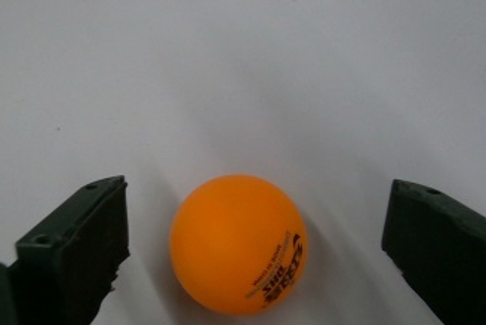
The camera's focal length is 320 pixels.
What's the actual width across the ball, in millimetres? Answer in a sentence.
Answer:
The ball has a width of 37 mm.
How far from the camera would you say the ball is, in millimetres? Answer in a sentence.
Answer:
The ball has a depth from the camera of 78 mm.
